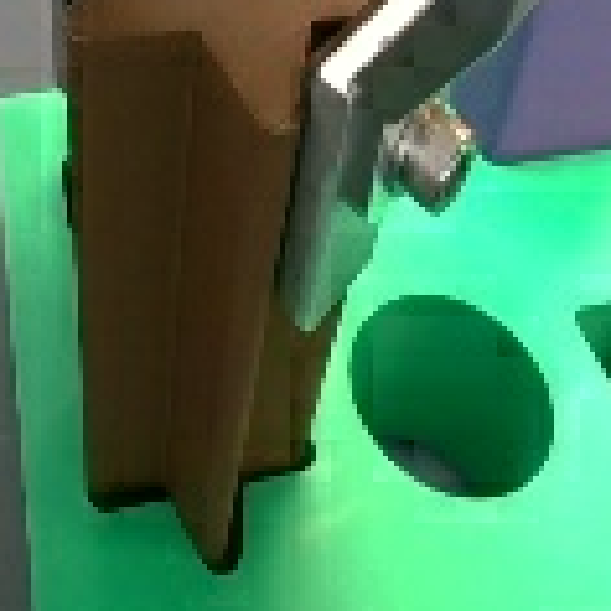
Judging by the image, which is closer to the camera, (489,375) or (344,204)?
(344,204)

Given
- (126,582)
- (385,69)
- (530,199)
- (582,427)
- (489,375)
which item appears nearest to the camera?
(385,69)

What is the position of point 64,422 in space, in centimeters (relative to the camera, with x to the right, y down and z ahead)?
(-6.1, 2.2, 19.9)

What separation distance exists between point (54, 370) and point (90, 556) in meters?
0.044

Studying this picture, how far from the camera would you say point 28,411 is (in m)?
0.199

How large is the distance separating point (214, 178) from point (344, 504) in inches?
3.65

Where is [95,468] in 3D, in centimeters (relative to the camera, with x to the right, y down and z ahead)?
(-4.7, 2.8, 17.9)

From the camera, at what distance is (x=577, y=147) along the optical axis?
0.291 metres

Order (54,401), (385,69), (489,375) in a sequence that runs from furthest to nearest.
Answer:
(489,375) > (54,401) > (385,69)

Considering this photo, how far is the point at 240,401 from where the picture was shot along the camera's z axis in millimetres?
150

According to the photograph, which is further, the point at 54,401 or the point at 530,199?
the point at 530,199

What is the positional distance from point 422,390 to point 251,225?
149 mm

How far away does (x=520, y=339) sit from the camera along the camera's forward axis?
0.786 ft

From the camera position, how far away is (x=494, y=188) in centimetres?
27.5

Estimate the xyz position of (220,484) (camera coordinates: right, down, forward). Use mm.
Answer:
(-17, 27, 165)

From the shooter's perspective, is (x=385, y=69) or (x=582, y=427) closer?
(x=385, y=69)

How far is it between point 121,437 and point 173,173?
59mm

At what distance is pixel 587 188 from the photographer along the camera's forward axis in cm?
28.2

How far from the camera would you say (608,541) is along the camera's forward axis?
207mm

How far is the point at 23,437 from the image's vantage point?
0.194m

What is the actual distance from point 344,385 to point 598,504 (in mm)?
64

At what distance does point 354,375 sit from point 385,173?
4.92 inches

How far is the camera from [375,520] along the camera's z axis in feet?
0.653
